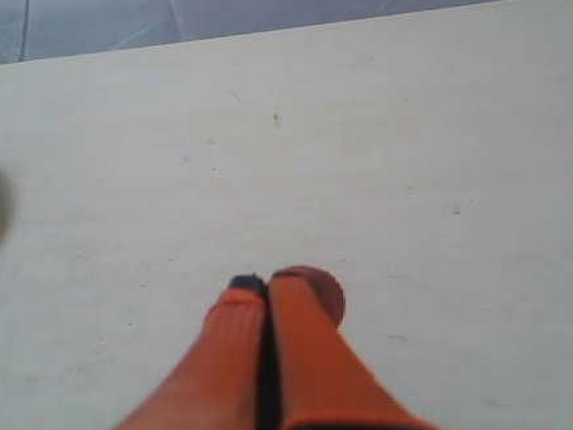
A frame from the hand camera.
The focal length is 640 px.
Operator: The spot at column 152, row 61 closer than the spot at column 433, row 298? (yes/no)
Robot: No.
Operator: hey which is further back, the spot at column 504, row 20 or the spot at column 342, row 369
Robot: The spot at column 504, row 20.
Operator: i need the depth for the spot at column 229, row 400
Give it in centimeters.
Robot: 7.8 cm.
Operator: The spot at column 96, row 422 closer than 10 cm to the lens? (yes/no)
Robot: No.
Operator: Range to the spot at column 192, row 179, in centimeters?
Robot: 49.0 cm.
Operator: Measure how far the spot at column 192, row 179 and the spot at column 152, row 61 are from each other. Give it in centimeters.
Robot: 24.8 cm.
